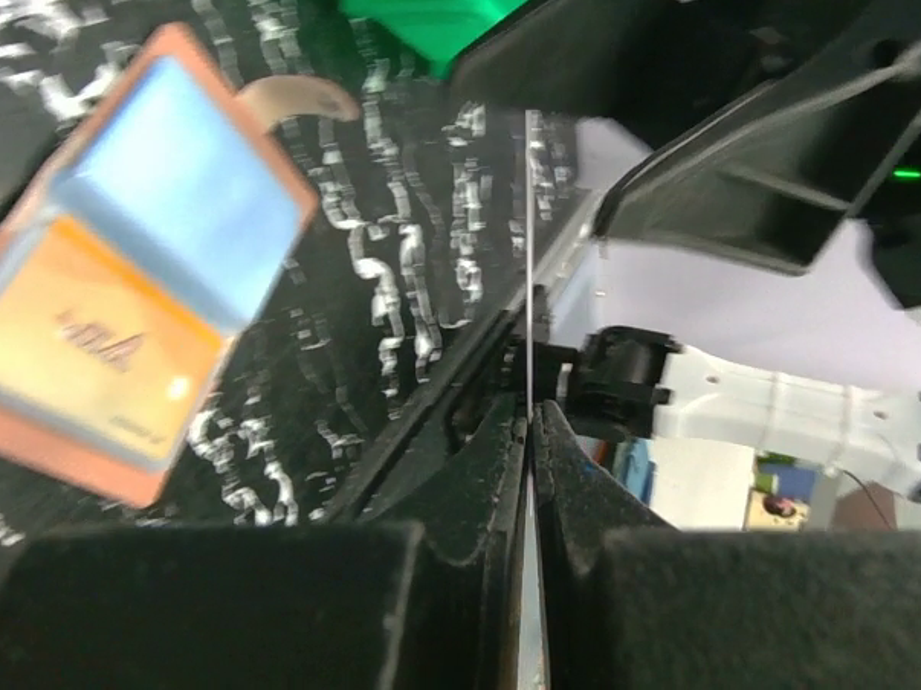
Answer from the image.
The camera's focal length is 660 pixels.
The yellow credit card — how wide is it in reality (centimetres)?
5.7 cm.
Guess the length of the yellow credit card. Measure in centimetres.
8.0 cm.
